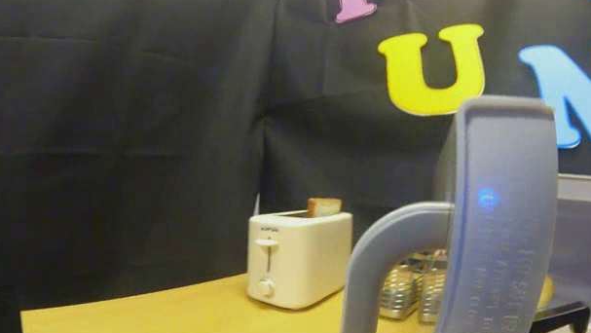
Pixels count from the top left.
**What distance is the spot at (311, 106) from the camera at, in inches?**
Estimated at 38.8in.

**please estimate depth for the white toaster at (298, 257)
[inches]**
18.0in.

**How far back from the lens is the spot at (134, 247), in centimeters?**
73.2cm from the camera.

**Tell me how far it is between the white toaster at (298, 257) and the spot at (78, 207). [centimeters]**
Looks like 56.5cm.

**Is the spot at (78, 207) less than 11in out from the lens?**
no

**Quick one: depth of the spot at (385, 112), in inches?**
It's 32.3in away.

